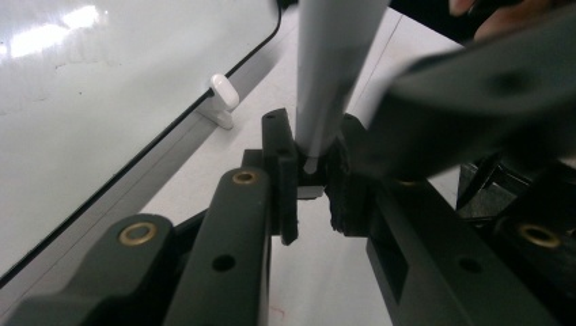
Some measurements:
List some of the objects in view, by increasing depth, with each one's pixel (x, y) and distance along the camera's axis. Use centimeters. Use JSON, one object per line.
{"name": "whiteboard", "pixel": [86, 87], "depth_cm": 12.9}
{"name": "white plastic clip", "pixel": [226, 98], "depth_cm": 18.4}

